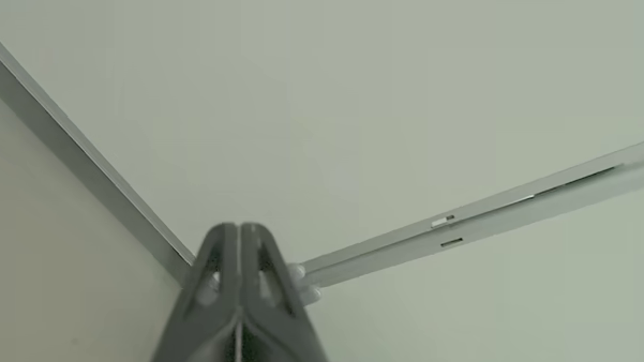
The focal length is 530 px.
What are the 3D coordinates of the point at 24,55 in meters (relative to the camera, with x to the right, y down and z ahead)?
(-0.373, -0.162, 0.619)

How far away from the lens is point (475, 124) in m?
0.740

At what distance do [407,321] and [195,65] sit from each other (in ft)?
1.997

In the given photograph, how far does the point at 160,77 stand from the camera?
25.80 inches

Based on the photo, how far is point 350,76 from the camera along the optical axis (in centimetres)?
68.2

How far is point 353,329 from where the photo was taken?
3.259 ft

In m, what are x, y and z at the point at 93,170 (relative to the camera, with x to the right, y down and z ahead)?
(-0.350, -0.017, 0.772)

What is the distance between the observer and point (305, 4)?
0.619m

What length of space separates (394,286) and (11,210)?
0.620 meters

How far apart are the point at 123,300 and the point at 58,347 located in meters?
0.154

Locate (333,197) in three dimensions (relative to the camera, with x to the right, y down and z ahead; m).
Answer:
(0.017, 0.025, 0.800)

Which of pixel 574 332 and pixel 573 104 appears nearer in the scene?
pixel 573 104

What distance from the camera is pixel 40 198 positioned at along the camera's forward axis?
0.660 m

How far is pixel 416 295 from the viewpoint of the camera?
3.095ft

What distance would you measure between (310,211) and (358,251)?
0.121 meters

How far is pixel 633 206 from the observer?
2.761 feet

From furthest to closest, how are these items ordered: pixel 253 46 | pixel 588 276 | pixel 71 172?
1. pixel 588 276
2. pixel 71 172
3. pixel 253 46

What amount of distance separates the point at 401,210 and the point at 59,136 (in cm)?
52.0

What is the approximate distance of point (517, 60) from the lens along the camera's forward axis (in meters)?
0.687

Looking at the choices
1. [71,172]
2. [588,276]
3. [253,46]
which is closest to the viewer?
[253,46]

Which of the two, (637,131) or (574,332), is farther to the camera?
(574,332)

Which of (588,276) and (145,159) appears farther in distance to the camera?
(588,276)

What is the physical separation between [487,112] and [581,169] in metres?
0.175
